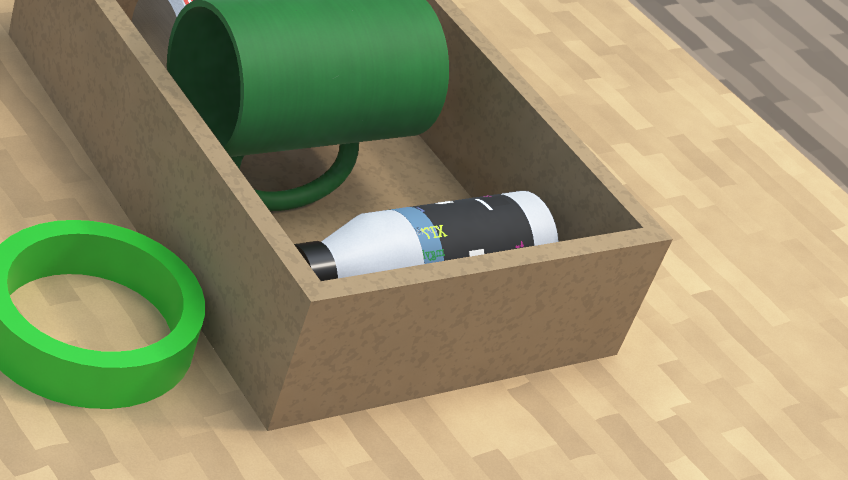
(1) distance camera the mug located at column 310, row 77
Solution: 81.3 centimetres
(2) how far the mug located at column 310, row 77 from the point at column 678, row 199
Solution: 27.9 centimetres
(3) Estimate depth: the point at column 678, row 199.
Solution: 100.5 centimetres
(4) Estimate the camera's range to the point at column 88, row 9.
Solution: 85.4 centimetres
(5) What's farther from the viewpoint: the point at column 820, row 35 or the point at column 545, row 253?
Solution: the point at column 820, row 35
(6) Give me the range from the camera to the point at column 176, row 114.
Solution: 79.4 centimetres
